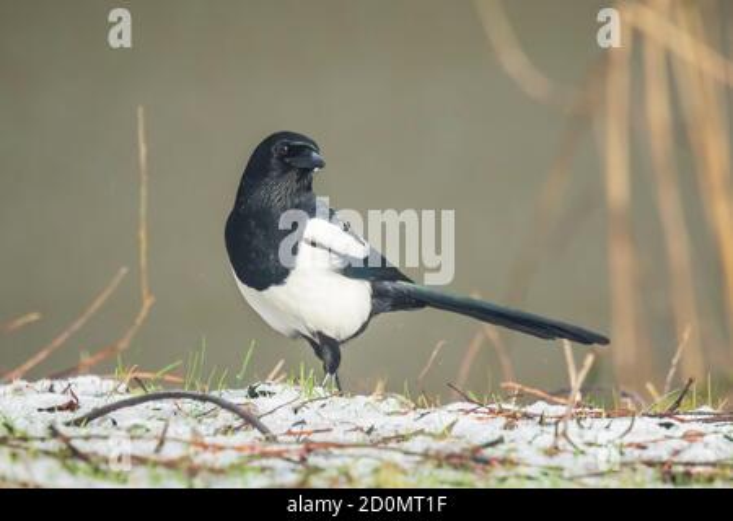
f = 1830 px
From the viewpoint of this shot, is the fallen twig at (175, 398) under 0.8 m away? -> no
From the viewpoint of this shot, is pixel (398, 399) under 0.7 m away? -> no
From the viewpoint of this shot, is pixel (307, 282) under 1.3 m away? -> no
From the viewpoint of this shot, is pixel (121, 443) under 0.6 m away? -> no
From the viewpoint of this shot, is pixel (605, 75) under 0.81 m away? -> no
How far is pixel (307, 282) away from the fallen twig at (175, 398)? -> Close to 58.3 cm.
